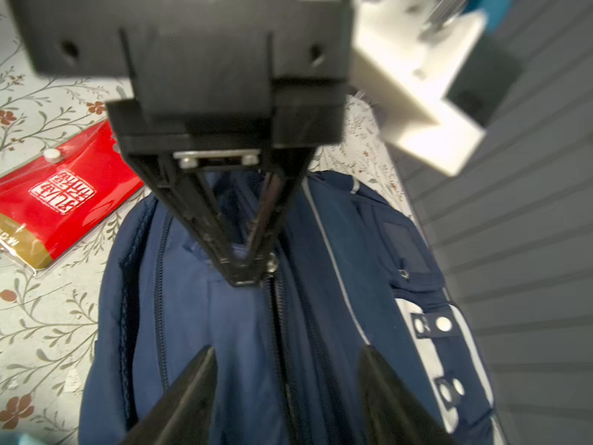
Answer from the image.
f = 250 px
<question>What's the distance to the red pack from the camera position?</question>
<answer>8.6 inches</answer>
<question>Give the horizontal offset in the image from the fingertips to the red pack.</question>
<answer>Left 9.1 inches</answer>
